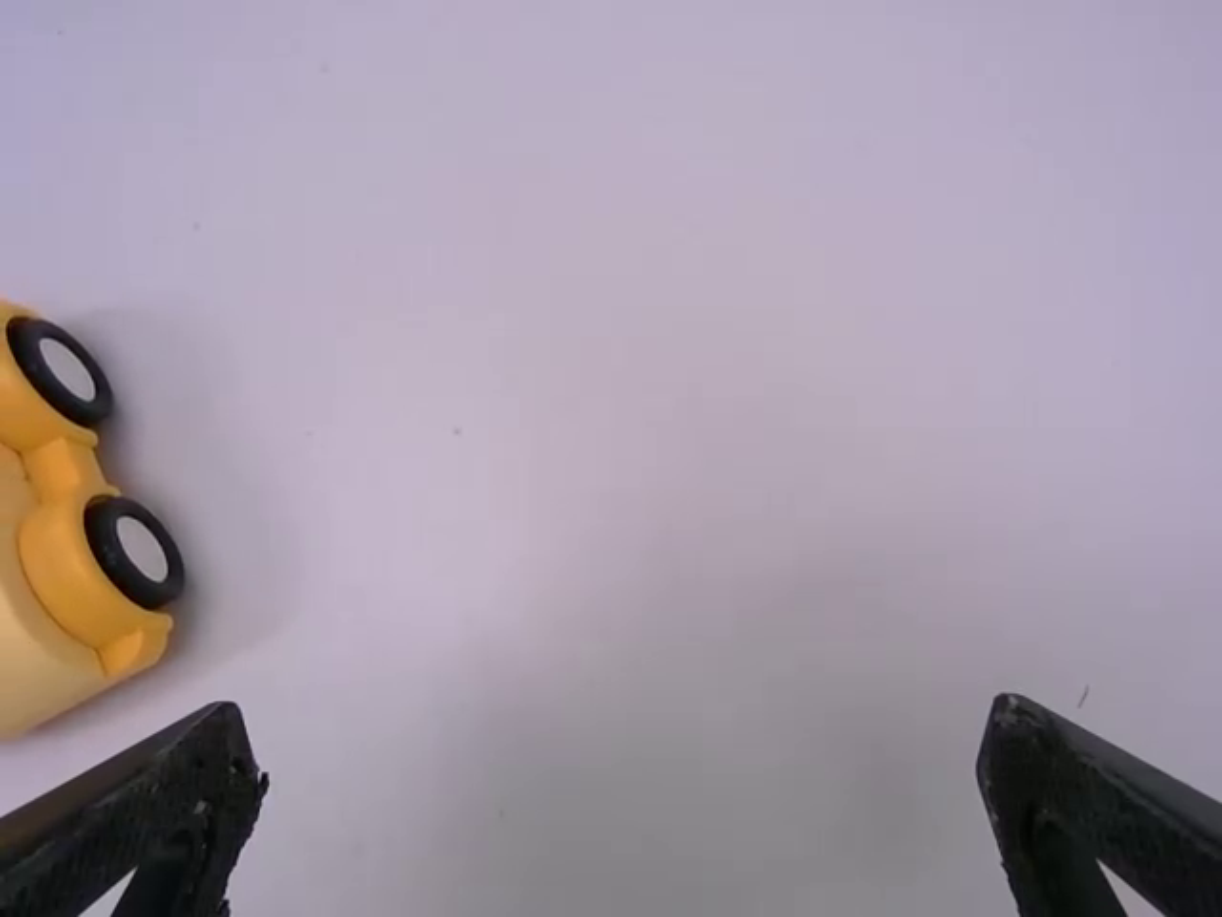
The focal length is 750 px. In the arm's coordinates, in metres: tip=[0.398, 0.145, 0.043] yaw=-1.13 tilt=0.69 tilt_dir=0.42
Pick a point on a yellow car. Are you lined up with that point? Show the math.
Yellow car: at (90, 564)
Going straight down, the gripper lands at: (615, 700)
Gap right in the image ≈ -0.104 m
Gap up in the image ≈ 0.028 m
Image right, in the arm's axes = (cos(yaw), sin(yaw)) = (cos(-1.13), sin(-1.13)) = (0.427, -0.904)
Image up, in the arm's axes = (-sin(yaw), cos(yaw)) = (0.904, 0.427)
Move = gap right × image right + gap up × image up = -0.104 × (0.427, -0.904) + 0.028 × (0.904, 0.427) = (-0.019, 0.106) m
New position = tip + move = (0.398, 0.145) + (-0.019, 0.106) = (0.379, 0.251) m
Length of the move = √((-0.019)² + 0.106²) = 0.108 m
Lined up (within 0.02 m)? 0.108 ≥ 0.02, so no
